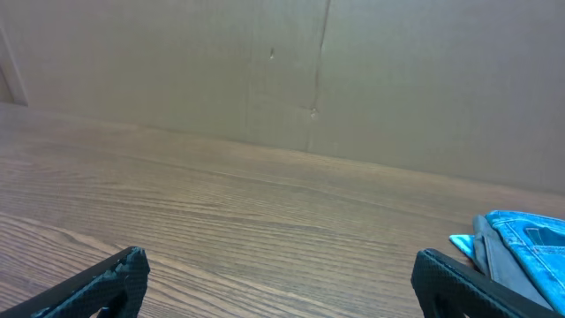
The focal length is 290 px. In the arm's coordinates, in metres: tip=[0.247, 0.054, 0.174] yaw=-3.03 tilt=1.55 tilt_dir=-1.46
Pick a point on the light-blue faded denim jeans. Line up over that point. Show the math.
Light-blue faded denim jeans: at (532, 233)
Going straight down, the gripper lands: below the picture
Error right in the picture ≈ 0.314 m
Error up in the picture ≈ 0.199 m
Picture right, in the arm's axes = (cos(yaw), sin(yaw)) = (cos(-3.03), sin(-3.03)) = (-0.994, -0.111)
Picture up, in the arm's axes = (-sin(yaw), cos(yaw)) = (0.111, -0.994)
Move = error right × picture right + error up × picture up = 0.314 × (-0.994, -0.111) + 0.199 × (0.111, -0.994) = (-0.290, -0.233) m
Goal = tip + move = (0.247, 0.054) + (-0.290, -0.233) = (-0.043, -0.179) m
Length of the move = √((-0.290)² + (-0.233)²) = 0.372 m
Lined up to begin with (within 0.02 m)? 0.372 ≥ 0.02, so no
